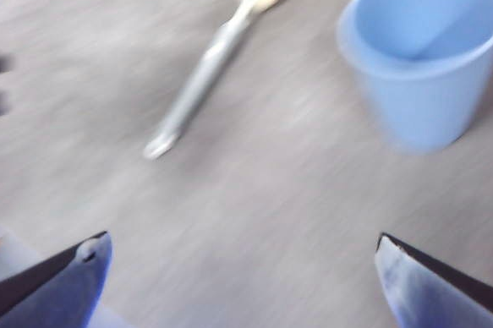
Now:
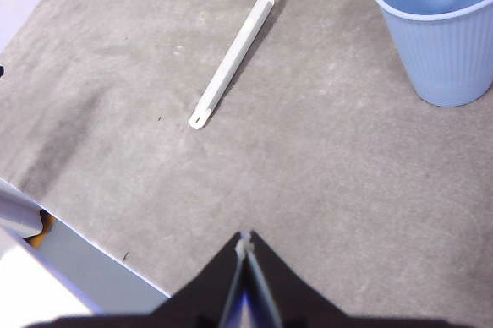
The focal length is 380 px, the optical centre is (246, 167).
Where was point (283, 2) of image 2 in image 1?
[253, 28]
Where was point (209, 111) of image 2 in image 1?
[169, 138]
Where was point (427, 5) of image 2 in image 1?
[400, 49]
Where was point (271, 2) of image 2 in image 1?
[239, 27]
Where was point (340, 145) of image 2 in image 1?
[306, 186]
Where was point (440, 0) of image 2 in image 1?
[414, 45]
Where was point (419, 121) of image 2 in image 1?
[388, 166]
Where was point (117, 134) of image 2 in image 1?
[67, 157]
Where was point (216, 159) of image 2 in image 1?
[175, 192]
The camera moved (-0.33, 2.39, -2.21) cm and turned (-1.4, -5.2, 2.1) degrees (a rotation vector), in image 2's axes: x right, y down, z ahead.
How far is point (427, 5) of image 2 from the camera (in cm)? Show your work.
Match in image 1: (400, 49)
Lens distortion: small
With the camera's turn undone = (400, 49) rotated by (1.4, 5.2, -2.1) degrees = (438, 27)
Shift in y = 27 - 5 = 22 px
Pixels from centre = 27 - 167 = -140 px
Depth = (focal length * move down - pixels from centre * move ahead) / shift = (380 * 2.39 - (-140) * (-2.21)) / 22 = (908.2 - 309.4) / 22 = 598.8 / 22 = 27.2 cm
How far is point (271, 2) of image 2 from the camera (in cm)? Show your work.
Match in image 1: (239, 27)
Lens distortion: small
With the camera's turn undone = (239, 27) rotated by (1.4, 5.2, -2.1) degrees = (268, 16)
Shift in y = 16 - 2 = 14 px
Pixels from centre = 16 - 167 = -151 px
Depth = (focal length * move down - pixels from centre * move ahead) / shift = (380 * 2.39 - (-151) * (-2.21)) / 14 = (908.2 - 333.71) / 14 = 574.49 / 14 = 41.0 cm
